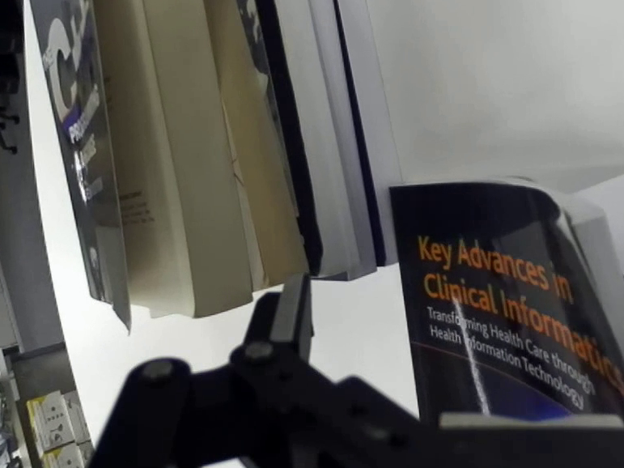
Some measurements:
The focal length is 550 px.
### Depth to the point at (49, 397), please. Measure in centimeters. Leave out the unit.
202.8

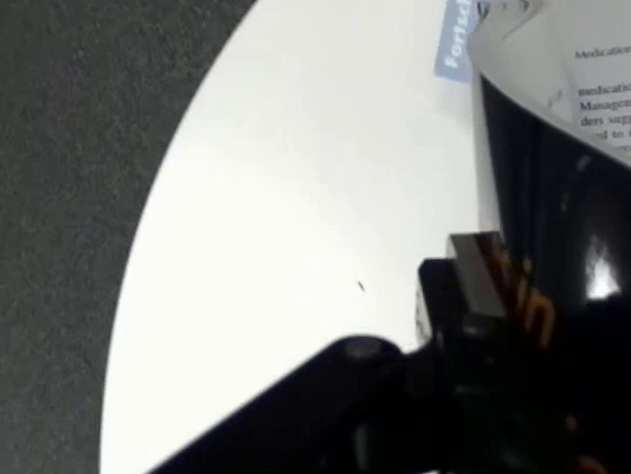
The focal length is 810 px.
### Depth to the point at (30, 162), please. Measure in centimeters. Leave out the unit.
253.4

